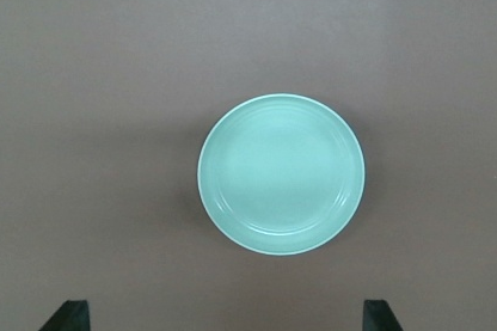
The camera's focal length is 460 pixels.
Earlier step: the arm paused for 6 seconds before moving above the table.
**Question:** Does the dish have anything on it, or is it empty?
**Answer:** The dish is empty.

**Question:** how far is the green plate at (281, 173) away from the gripper tips
Tell me briefly.
**Answer:** 40.7 cm from the fingertips.

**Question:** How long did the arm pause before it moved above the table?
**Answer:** It paused for 6 seconds.

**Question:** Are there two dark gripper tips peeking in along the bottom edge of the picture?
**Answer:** Yes, two dark tips.

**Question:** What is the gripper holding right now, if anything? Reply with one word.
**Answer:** Nothing

